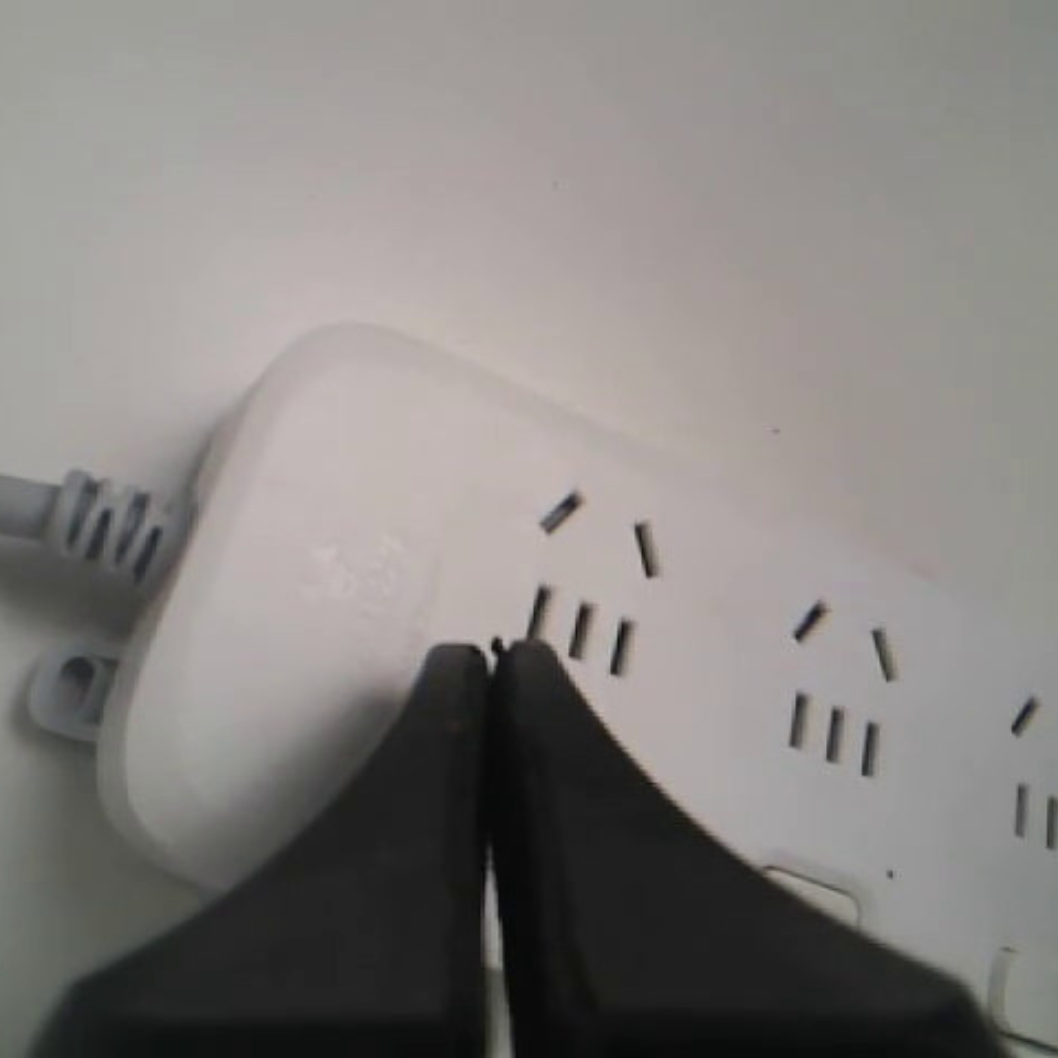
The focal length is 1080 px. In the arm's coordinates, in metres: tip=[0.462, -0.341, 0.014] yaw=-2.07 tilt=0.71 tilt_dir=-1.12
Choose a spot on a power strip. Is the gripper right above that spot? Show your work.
Power strip: pixel (329, 554)
Going straight down, the gripper lands at: (351, 752)
Error right in the image ≈ -0.013 m
Error up in the image ≈ 0.025 m
Image right, in the arm's axes = (cos(yaw), sin(yaw)) = (cos(-2.07), sin(-2.07)) = (-0.479, -0.878)
Image up, in the arm's axes = (-sin(yaw), cos(yaw)) = (0.878, -0.479)
Move = error right × image right + error up × image up = -0.013 × (-0.479, -0.878) + 0.025 × (0.878, -0.479) = (0.028, -0.001) m
New position = tip + move = (0.462, -0.341) + (0.028, -0.001) = (0.490, -0.342) m
Length of the move = √(0.028² + (-0.001)²) = 0.028 m
Lined up (within 0.02 m)? 0.028 ≥ 0.02, so no
